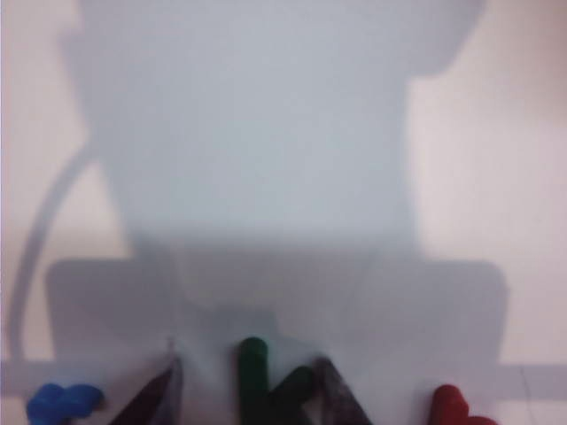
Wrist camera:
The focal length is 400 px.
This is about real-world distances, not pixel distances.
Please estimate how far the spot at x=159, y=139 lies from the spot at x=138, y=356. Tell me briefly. Roughly 2.1 inches.
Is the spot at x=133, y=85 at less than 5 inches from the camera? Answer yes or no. yes
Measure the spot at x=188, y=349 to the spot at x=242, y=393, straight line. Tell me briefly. 0.7 inches or so.
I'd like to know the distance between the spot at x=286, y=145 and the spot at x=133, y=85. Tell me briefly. Straight line: 1.4 inches.
